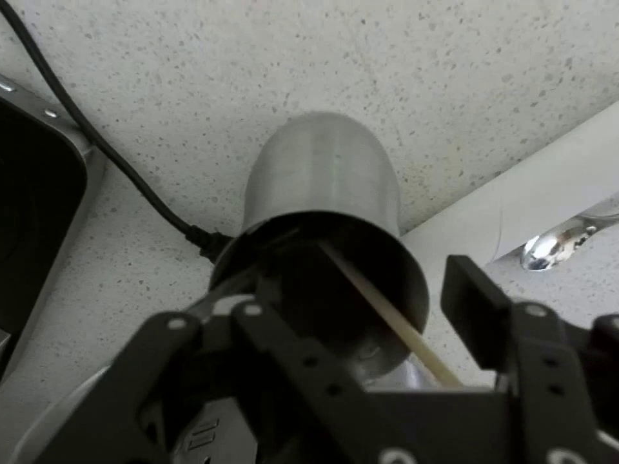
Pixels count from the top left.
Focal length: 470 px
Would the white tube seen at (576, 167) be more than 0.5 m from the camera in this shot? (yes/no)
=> no
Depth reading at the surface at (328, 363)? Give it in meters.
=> Estimated at 0.095 m.
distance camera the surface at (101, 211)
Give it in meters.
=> About 0.335 m from the camera.
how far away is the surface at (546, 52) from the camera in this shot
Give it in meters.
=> The camera is 0.282 m from the surface at (546, 52).
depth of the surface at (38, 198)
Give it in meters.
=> It's about 0.292 m away.
